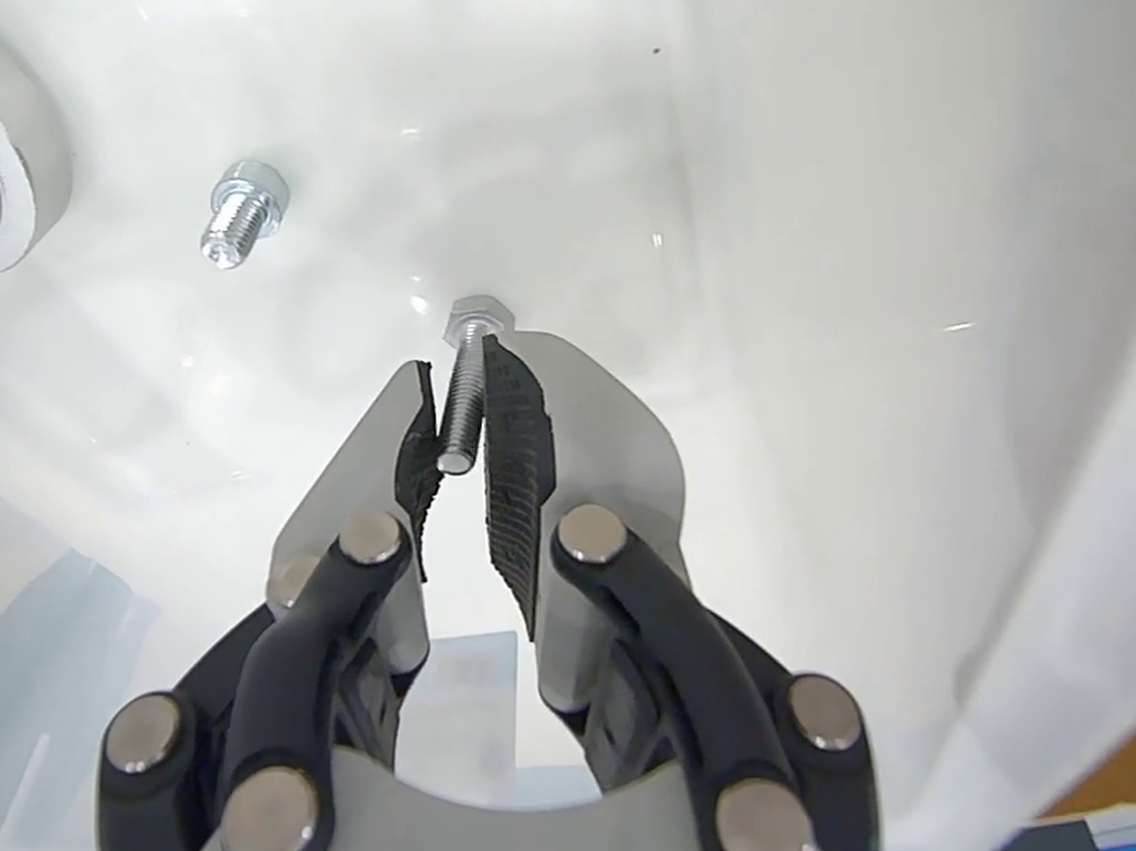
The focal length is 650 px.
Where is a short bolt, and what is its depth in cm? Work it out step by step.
Pixel: (238, 213)
Edge pixels: (217, 266), (268, 164)
Span in the image = √((268 − 217)² + (266 − 164)²) = 114 px
Physical span ≈ 2.1 cm
Distance = focal length × physical span / span in the image = 650 × 2.1 / 114 = 12.0 cm
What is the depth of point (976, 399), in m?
0.159
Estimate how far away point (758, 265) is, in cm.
13.3
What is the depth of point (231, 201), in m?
0.120
